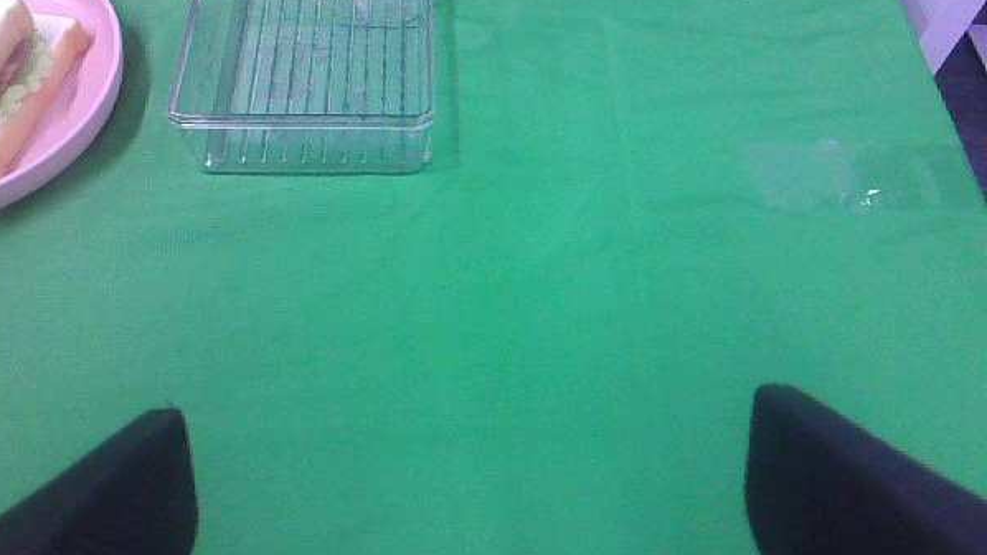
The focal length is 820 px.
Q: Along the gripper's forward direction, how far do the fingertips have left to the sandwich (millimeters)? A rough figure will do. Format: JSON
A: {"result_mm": 348}
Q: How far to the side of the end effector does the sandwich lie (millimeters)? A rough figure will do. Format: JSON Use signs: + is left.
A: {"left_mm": 233}
